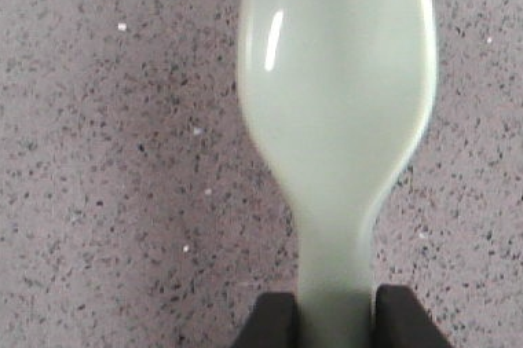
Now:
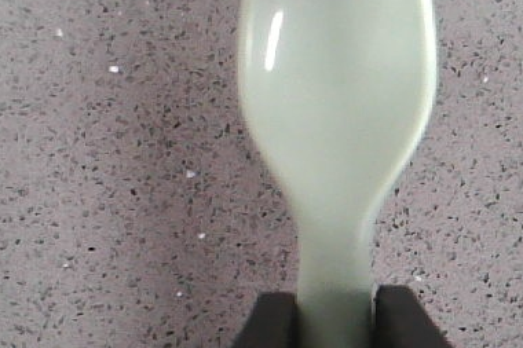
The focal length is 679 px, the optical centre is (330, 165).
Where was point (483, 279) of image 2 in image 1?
[486, 237]
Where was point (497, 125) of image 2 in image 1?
[501, 85]
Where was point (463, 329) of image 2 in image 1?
[465, 285]
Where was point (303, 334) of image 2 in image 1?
on the gripper
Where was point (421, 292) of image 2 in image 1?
[424, 249]
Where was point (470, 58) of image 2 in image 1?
[473, 18]
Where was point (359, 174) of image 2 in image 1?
moved
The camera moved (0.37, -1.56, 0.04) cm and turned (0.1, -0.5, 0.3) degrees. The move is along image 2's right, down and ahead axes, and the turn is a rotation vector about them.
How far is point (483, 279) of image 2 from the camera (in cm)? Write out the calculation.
Match in image 1: (486, 237)
Lens distortion: small
Corrected for the turn = (486, 237) rotated by (-0.1, 0.5, -0.3) degrees = (493, 238)
Shift in y = 238 - 279 = -41 px
Pixels from centre = 238 - 165 = 73 px
Depth = (focal length * move down - pixels from centre * move ahead) / shift = (679 * (-1.56) - 73 * 0.04) / (-41) = (-1059.24 - 2.92) / (-41) = -1062.16 / (-41) = 25.9 cm
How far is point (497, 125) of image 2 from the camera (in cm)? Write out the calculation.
Match in image 1: (501, 85)
Lens distortion: small
Corrected for the turn = (501, 85) rotated by (-0.1, 0.5, -0.3) degrees = (507, 85)
Shift in y = 85 - 125 = -40 px
Pixels from centre = 85 - 165 = -80 px
Depth = (focal length * move down - pixels from centre * move ahead) / shift = (679 * (-1.56) - (-80) * 0.04) / (-40) = (-1059.24 - (-3.2)) / (-40) = -1056.04 / (-40) = 26.4 cm
